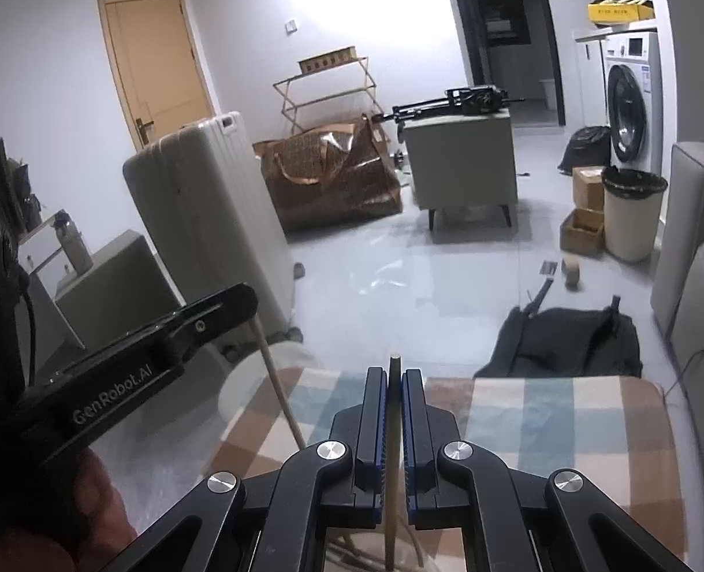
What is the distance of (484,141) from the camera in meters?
1.214

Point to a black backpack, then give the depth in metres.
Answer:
[565, 344], 0.716 metres

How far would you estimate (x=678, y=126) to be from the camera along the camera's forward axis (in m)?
0.719

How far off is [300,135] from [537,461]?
1794 millimetres

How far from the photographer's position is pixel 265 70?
7.880 ft

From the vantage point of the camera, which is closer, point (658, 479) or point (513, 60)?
point (658, 479)

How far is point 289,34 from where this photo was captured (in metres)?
2.177

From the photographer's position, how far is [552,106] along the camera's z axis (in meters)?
2.626

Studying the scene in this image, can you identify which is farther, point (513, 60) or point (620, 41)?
point (513, 60)

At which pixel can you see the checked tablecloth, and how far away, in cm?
(559, 424), 33.1 cm

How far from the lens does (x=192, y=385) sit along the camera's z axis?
112.0 cm

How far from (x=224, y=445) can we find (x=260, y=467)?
7.6cm

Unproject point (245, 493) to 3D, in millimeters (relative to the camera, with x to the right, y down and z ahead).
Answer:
(-25, 45, 67)

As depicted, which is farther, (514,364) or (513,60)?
(513,60)

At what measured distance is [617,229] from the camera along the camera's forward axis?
956mm

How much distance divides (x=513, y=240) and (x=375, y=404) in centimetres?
138.2

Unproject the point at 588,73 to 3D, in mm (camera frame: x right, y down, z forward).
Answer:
(1699, -1609, 1856)

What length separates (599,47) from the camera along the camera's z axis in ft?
4.666

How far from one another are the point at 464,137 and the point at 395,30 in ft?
4.525
